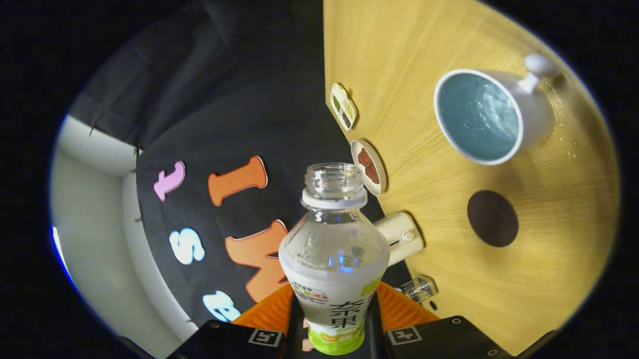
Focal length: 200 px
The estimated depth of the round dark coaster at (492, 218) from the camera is 18.4 cm.
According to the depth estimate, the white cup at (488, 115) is 11.5 cm from the camera.
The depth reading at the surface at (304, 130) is 83.3 cm.
